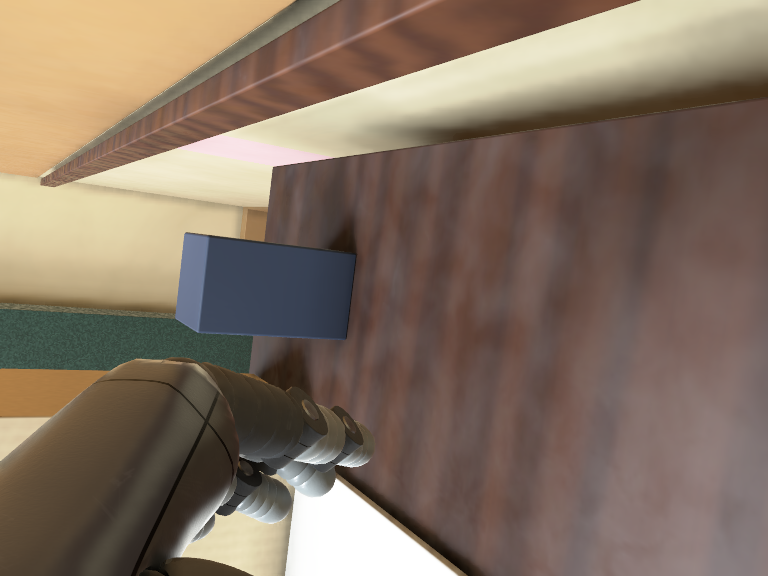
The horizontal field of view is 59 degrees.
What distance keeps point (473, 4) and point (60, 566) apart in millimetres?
185

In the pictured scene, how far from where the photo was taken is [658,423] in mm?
290

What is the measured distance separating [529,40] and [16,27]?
0.28 meters

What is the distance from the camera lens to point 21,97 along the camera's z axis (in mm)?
605

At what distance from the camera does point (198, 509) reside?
0.11m

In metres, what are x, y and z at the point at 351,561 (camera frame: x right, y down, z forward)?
(-0.023, 0.194, 0.484)

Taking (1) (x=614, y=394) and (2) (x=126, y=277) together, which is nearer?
(1) (x=614, y=394)

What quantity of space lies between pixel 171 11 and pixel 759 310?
0.28m

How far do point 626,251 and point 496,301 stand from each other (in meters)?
0.09

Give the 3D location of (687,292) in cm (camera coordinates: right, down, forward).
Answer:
(12.6, 0.2, 28.3)

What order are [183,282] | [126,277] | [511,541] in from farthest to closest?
[126,277] > [183,282] > [511,541]

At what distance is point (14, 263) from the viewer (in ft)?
8.33

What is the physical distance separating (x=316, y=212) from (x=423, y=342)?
0.21 meters

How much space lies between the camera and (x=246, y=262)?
49.6 centimetres

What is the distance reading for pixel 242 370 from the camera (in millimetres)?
2830

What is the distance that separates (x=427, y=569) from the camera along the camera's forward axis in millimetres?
404

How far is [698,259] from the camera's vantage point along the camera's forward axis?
0.28m

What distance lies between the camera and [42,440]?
0.344 feet

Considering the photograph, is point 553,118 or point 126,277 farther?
point 126,277

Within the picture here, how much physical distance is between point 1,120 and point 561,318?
719mm

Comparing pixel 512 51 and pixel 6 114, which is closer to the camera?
pixel 512 51

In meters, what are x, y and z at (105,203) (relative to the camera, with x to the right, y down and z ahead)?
(-1.090, -0.331, 2.672)

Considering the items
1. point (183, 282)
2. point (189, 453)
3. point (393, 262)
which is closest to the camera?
point (189, 453)
